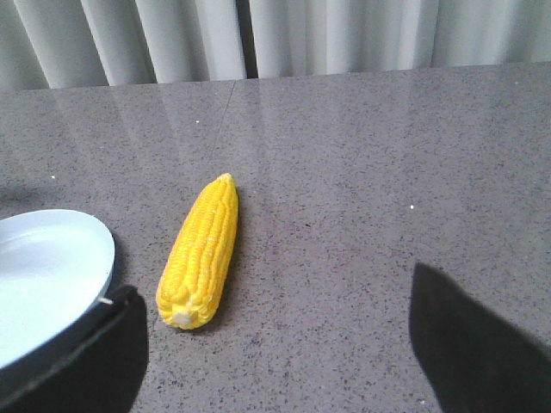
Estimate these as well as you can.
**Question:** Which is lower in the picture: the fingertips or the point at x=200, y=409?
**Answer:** the point at x=200, y=409

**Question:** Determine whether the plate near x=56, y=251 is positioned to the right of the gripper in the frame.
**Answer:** no

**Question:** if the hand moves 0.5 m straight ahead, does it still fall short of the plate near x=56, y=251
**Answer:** no

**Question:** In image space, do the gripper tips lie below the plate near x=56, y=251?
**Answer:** yes

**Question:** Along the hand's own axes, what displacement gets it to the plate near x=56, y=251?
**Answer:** left: 0.214 m; down: 0.124 m; forward: 0.269 m

